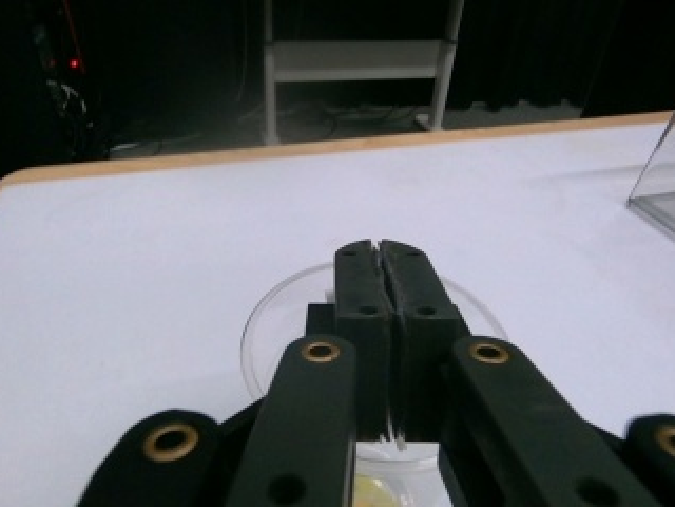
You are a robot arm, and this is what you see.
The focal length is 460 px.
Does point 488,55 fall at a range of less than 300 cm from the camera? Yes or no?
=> yes
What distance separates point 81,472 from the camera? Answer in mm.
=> Approximately 180 mm.
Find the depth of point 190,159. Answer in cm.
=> Maybe 38.1 cm.
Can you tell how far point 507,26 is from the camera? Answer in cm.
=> Estimated at 200.4 cm.
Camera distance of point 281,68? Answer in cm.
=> I'd estimate 171.3 cm.
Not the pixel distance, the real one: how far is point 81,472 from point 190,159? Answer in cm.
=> It's about 26.2 cm.
